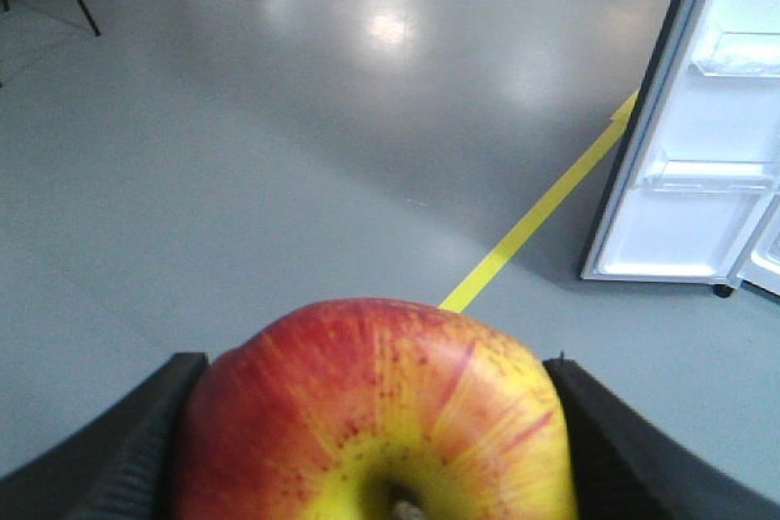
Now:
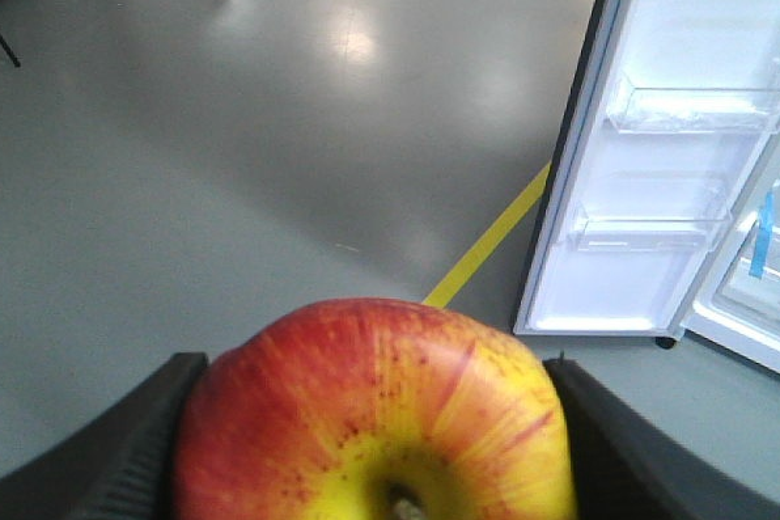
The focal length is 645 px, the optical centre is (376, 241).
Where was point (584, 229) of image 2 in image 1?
[661, 172]
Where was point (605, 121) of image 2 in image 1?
[690, 66]
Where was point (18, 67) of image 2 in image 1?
[99, 36]
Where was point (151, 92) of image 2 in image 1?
[222, 61]
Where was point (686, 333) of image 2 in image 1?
[742, 283]
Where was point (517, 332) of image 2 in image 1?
[585, 276]
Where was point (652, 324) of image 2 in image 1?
[713, 270]
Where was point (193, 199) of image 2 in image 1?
[270, 157]
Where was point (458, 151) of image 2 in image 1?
[517, 118]
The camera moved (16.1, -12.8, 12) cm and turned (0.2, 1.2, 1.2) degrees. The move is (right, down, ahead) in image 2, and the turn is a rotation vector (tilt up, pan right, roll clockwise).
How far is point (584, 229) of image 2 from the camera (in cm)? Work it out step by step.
Same point in image 1: (661, 172)
Lens distortion: small
With the camera's turn undone = (661, 172) rotated by (-0.2, -1.2, -1.2) degrees = (643, 169)
Disparity in y = 169 − 229 = -60 px
Pixels from centre = 169 − 241 = -72 px
Depth = (focal length × move down − pixels from centre × move ahead) ÷ disparity = (645 × (-12.8) − (-72) × 12) ÷ (-60) = (-8256 − (-864)) ÷ (-60) = -7392 ÷ (-60) = 123.2 cm
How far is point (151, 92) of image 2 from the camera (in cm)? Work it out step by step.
Same point in image 1: (222, 61)
Lens distortion: small
With the camera's turn undone = (222, 61) rotated by (-0.2, -1.2, -1.2) degrees = (204, 66)
Disparity in x = 204 − 151 = 53 px
Pixels from centre = 204 − 376 = -172 px
Depth = (focal length × move right − pixels from centre × move ahead) ÷ disparity = (645 × 16.1 − (-172) × 12) ÷ 53 = (10384.5 − (-2064)) ÷ 53 = 12448.5 ÷ 53 = 234.9 cm
